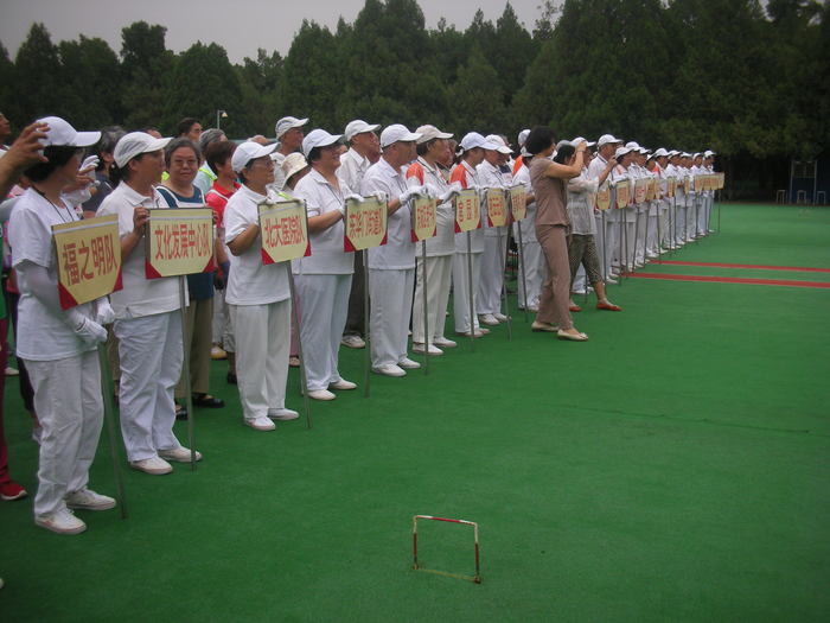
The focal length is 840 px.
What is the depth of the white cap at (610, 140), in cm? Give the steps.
Endpoints: (597, 143), (621, 139)
Real size ≈ 29.1 cm
Size in pixels = √((621 - 597)² + (143 - 139)²) = 24 px
Depth = focal length · real size / size in pixels = 840 · 29.1 / 24 = 1018.5 cm
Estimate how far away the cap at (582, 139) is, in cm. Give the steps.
Endpoints: (571, 141), (596, 142)
Real size ≈ 27.1 cm
Size in pixels = √((596 - 571)² + (142 - 141)²) = 25 px
Depth = focal length · real size / size in pixels = 840 · 27.1 / 25 = 910.6 cm
